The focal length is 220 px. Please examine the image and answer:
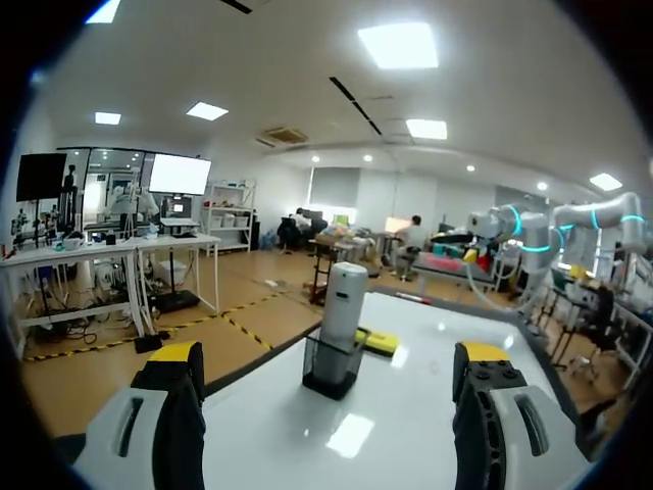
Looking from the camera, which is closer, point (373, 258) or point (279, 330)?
point (279, 330)

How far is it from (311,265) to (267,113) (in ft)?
9.753

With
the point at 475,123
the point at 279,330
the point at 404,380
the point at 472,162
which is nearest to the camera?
the point at 404,380

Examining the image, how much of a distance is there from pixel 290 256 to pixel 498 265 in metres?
4.661

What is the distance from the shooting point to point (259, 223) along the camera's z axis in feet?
17.525

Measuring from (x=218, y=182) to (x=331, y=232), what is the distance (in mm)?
3133

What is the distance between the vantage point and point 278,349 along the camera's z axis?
0.389 meters

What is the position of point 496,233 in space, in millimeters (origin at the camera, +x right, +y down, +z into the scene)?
(467, -56, 482)

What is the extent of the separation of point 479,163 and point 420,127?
1597 mm

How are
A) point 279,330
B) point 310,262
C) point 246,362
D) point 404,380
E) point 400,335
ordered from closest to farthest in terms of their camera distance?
point 404,380 → point 400,335 → point 246,362 → point 279,330 → point 310,262

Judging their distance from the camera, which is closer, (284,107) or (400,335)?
(400,335)

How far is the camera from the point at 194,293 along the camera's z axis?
82.69 inches

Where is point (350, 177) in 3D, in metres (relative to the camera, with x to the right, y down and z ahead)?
(0.498, -2.014, 5.492)

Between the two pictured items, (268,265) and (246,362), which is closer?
(246,362)

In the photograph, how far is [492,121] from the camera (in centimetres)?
186.1

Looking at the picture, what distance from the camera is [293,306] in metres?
2.375

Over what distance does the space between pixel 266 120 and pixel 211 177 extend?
1825 mm

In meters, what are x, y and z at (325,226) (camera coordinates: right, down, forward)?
(-0.155, -0.723, 5.816)

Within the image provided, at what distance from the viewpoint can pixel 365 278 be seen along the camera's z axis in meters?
0.268

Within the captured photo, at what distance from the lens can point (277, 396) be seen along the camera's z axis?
261 mm

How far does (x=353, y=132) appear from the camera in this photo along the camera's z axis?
11.407 feet

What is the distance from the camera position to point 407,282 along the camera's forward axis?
3.999 meters

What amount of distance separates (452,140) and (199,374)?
398.3cm
